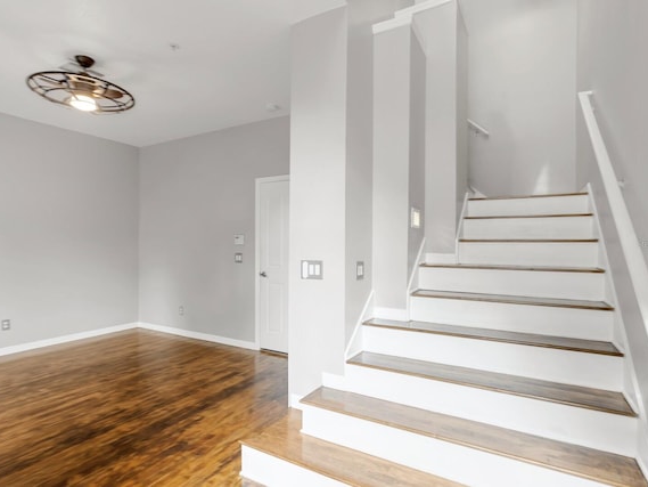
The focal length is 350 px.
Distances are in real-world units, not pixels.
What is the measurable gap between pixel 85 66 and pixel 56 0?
0.90 m

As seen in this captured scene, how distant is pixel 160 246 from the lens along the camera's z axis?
5.51m

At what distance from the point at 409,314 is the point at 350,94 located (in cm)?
158

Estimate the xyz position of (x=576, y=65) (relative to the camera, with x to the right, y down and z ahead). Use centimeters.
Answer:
(278, -195, 394)

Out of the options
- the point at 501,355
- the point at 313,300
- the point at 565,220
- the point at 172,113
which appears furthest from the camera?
the point at 172,113

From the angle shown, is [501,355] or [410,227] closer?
[501,355]

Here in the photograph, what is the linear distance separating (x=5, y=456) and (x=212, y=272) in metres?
3.02

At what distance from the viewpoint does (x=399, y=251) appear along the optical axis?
2640mm

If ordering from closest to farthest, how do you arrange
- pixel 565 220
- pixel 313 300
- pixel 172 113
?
pixel 313 300 → pixel 565 220 → pixel 172 113

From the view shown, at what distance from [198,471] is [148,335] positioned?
364cm

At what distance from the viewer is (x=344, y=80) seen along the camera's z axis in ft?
7.51

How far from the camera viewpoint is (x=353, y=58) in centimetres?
239

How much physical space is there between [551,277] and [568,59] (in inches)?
123

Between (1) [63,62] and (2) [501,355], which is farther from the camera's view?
(1) [63,62]

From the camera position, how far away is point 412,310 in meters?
2.55

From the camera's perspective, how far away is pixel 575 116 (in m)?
4.01

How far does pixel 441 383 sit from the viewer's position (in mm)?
1884

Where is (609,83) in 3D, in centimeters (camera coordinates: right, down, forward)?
(186, -104, 234)

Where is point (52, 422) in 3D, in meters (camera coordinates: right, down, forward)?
(-2.07, 1.37, 2.63)

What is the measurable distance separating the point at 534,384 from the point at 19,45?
4279 mm

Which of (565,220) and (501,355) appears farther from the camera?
(565,220)

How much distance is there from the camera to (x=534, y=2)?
4232mm

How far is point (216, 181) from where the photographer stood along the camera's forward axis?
4991 mm
